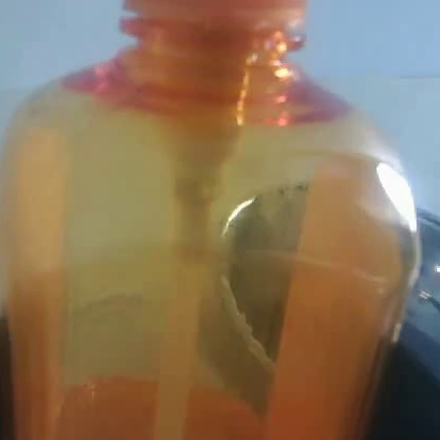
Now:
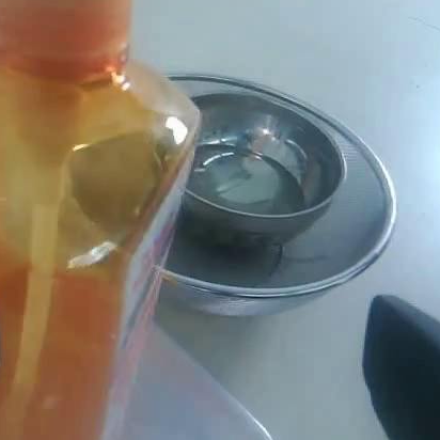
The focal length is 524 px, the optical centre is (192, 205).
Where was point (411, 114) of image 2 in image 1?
out of view
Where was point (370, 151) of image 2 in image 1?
out of view
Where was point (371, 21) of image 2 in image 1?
out of view
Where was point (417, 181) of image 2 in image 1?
out of view
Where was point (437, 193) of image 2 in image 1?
out of view
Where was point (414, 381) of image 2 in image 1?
on the gripper
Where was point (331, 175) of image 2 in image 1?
out of view
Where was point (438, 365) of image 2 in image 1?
on the gripper
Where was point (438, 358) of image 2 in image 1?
on the gripper
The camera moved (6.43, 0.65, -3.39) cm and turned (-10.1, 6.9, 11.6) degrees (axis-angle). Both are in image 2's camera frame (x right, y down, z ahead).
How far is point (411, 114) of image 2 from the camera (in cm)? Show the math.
Same point in image 1: out of view, so can't triangulate
Depth ≈ 57.8 cm
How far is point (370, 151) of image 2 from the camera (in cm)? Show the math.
Same point in image 1: out of view, so can't triangulate
Depth ≈ 38.5 cm
